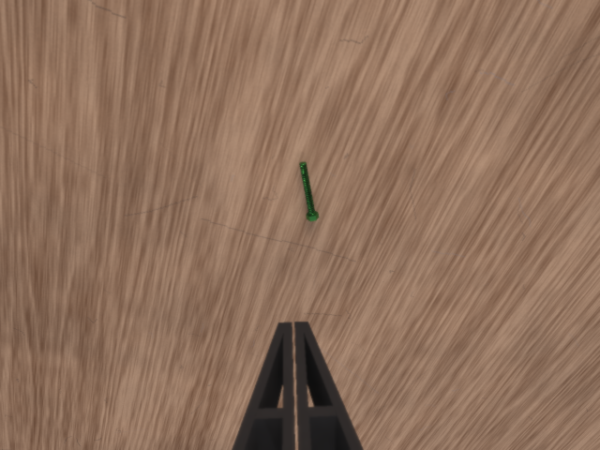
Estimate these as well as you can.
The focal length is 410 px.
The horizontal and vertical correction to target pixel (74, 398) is 5 inches left and 4 inches down.
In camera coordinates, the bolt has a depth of 7 inches.
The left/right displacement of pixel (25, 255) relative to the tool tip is 5 inches left.
